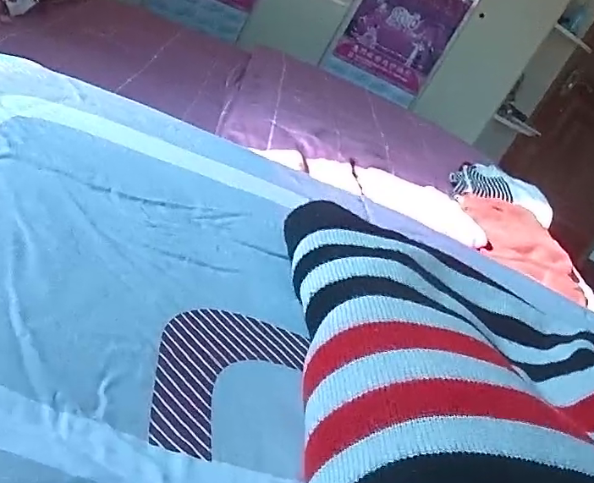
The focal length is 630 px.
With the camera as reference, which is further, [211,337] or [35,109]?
[35,109]

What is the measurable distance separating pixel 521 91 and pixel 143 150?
303.6cm

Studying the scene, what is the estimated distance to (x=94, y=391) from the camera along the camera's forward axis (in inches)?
7.94

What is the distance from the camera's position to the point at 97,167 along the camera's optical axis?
322 mm

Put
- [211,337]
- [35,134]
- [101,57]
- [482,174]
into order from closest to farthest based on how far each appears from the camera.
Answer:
[211,337] → [35,134] → [101,57] → [482,174]

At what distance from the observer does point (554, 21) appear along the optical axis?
2.458 m

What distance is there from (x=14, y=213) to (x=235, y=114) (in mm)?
1046

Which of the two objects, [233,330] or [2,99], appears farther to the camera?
[2,99]

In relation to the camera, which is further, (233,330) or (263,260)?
(263,260)

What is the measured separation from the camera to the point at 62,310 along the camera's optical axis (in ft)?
0.744

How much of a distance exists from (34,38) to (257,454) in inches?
54.01

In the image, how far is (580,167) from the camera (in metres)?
3.312

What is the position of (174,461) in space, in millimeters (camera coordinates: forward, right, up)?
(193, -40, -69)

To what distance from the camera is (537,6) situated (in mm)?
2429

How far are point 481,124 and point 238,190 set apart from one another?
2533mm

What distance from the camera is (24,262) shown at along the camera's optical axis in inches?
9.41

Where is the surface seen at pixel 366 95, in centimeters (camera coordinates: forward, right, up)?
(199.6, 21.3, 47.4)

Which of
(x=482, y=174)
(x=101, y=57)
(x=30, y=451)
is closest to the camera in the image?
(x=30, y=451)

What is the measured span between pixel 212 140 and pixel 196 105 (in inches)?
38.31

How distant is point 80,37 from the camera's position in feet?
4.740

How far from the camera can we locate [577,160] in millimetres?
3290

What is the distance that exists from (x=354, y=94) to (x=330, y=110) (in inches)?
14.68

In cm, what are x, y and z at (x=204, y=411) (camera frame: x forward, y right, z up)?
(22.0, -3.4, -6.0)
